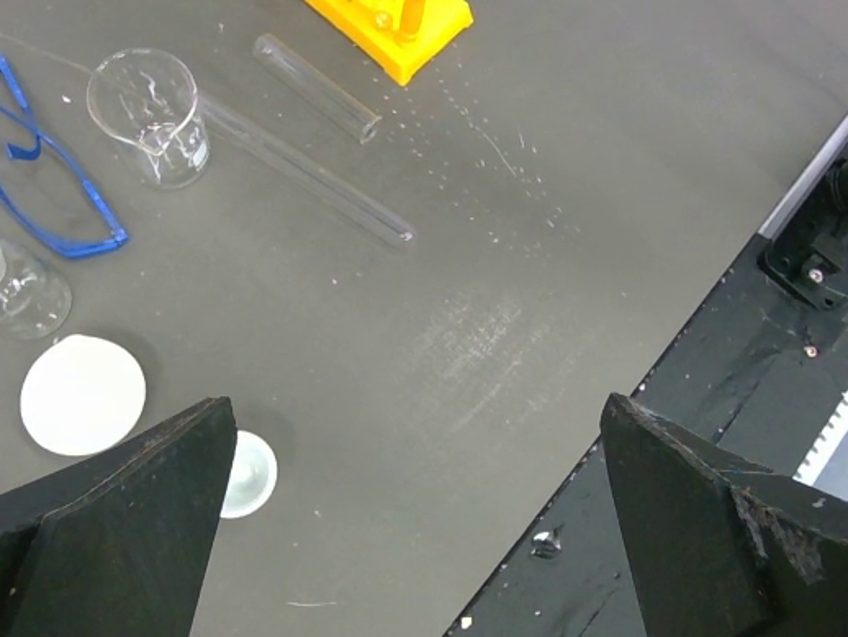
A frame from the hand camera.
the yellow holed tube rack near (400, 12) fingertip range ... 35 centimeters
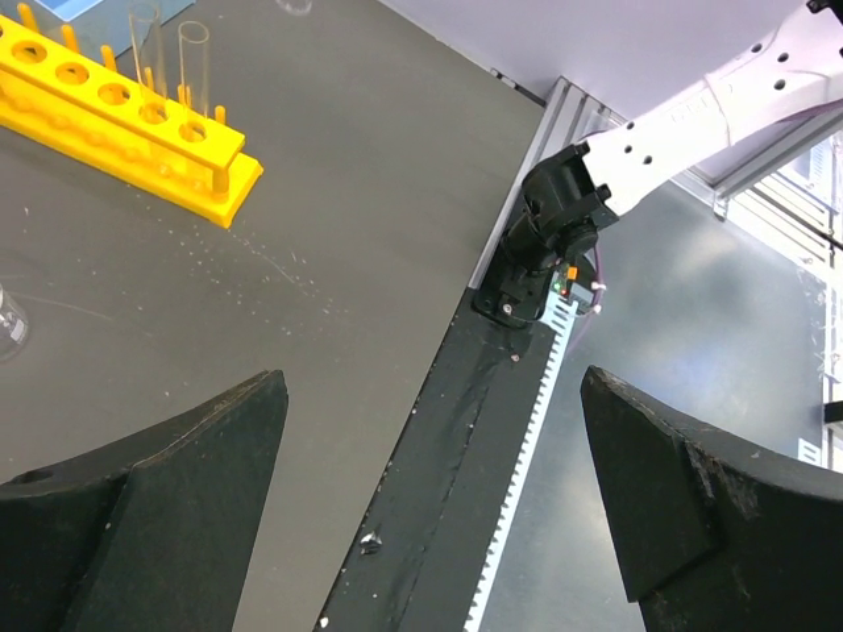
the yellow holed rack near (69, 102) fingertip range ... 41 centimeters
